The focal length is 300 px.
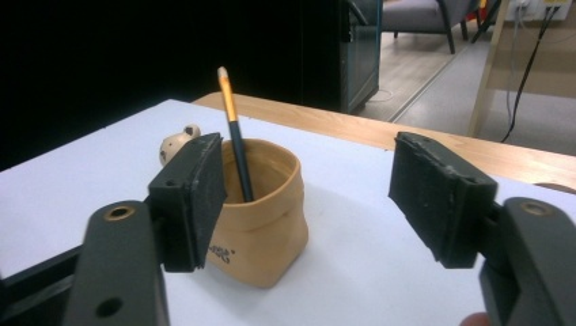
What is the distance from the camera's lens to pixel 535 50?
103.8 centimetres

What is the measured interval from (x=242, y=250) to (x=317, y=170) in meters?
0.148

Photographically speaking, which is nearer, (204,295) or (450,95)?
(204,295)

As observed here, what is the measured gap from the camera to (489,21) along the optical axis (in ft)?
9.771

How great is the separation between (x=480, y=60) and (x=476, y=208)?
10.139ft

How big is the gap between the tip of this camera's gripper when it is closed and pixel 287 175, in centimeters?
8.9

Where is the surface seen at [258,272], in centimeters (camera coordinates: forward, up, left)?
(18.6, -6.9, 1.8)

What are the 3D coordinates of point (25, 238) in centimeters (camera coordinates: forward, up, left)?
(26.8, -6.9, 23.9)

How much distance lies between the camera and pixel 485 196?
7.3 centimetres

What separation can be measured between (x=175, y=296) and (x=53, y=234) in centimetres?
15.6

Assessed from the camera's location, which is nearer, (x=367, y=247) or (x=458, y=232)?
(x=458, y=232)

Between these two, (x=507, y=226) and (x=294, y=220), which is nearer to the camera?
(x=507, y=226)

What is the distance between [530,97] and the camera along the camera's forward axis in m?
1.859

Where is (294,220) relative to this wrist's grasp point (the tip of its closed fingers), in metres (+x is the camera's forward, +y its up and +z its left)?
(0.074, -0.030, 0.005)

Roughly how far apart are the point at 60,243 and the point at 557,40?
147.1cm

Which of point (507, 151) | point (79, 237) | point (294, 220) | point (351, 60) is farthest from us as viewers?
point (351, 60)

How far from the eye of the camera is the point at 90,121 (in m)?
1.023

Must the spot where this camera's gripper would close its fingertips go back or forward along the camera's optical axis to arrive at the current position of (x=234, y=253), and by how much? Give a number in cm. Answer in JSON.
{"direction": "forward", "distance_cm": 6.6}

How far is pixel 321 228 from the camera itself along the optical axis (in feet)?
0.780

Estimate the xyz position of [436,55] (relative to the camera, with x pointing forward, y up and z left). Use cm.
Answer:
(281.3, 103.2, -142.8)

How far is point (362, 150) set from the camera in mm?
327

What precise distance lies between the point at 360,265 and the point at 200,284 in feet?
0.372

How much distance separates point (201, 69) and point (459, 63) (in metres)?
2.302

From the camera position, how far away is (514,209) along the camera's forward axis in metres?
0.067

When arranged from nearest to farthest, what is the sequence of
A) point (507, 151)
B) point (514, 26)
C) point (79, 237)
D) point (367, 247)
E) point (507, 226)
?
1. point (507, 226)
2. point (367, 247)
3. point (79, 237)
4. point (507, 151)
5. point (514, 26)

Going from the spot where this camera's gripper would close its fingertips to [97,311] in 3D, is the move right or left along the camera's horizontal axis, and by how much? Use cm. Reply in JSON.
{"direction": "left", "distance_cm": 3.9}

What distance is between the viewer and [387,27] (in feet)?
9.779
